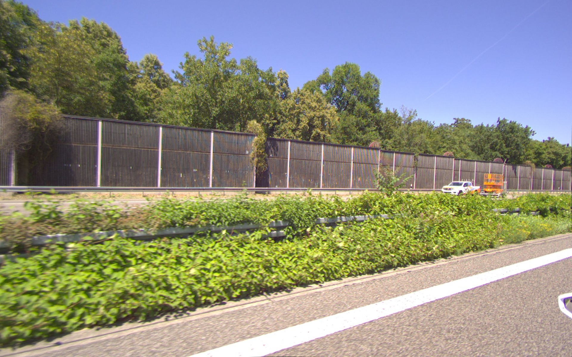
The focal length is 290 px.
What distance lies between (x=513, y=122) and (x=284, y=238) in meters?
72.4

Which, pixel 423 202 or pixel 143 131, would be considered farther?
pixel 143 131

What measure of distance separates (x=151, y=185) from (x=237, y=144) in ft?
25.2

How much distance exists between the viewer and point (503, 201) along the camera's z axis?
10295 mm

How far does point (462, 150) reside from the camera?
53366mm

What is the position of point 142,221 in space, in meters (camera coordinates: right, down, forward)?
(-2.14, 0.58, 4.32)

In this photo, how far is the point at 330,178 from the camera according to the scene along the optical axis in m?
32.3

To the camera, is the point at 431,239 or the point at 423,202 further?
the point at 423,202

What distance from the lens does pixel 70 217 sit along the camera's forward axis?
3959 millimetres

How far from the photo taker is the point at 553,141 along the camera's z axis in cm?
7066

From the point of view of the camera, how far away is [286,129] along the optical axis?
46651mm

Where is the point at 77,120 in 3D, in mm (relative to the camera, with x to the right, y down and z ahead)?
(-14870, -4105, 20686)

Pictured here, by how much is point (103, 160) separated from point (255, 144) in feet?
38.5

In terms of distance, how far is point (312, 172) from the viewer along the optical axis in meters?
31.3

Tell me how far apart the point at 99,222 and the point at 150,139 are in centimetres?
2076

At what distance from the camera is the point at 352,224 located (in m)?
6.30

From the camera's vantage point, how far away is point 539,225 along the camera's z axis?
9.01 metres

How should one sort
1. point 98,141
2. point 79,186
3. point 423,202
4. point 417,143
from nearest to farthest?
point 423,202
point 79,186
point 98,141
point 417,143

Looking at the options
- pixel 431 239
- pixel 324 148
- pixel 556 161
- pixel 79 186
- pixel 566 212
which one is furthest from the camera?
pixel 556 161

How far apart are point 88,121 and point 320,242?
22176 mm

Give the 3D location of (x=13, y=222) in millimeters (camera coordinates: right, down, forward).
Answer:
(-3340, 496, 3573)

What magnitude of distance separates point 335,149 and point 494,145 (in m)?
42.6
